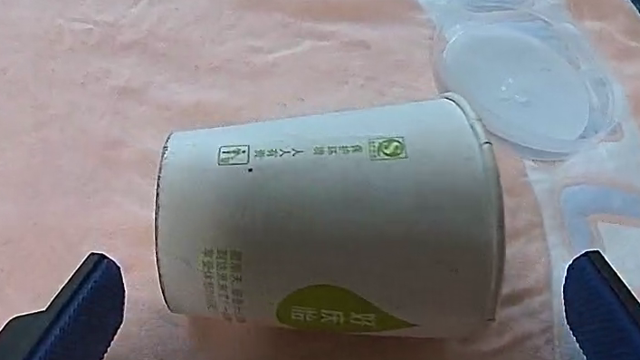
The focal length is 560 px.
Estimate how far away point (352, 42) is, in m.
0.246
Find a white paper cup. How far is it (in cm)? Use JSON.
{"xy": [343, 219], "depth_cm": 12.9}
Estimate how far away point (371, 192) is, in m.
0.132
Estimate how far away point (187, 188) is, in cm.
13.0
